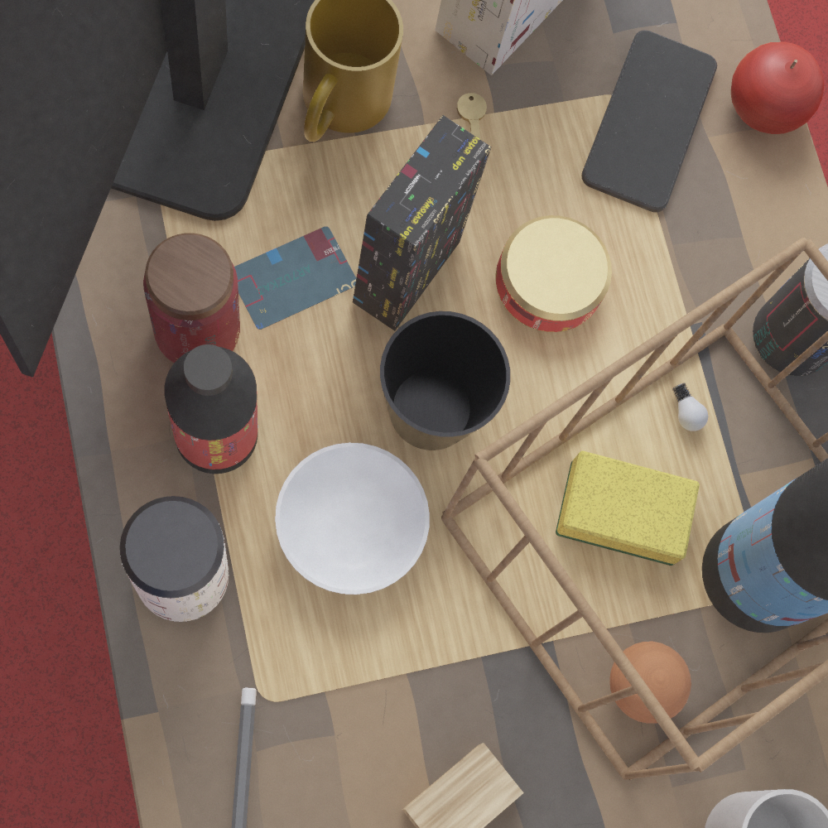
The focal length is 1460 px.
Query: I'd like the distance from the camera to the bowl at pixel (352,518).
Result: 1061 millimeters
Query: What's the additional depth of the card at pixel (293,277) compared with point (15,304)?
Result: 220 millimeters
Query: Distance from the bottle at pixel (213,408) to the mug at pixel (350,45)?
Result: 367 millimeters
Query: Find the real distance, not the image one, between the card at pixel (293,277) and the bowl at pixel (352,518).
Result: 192 millimeters
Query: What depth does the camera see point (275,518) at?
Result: 1060 millimeters
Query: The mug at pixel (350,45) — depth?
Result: 1152 millimeters
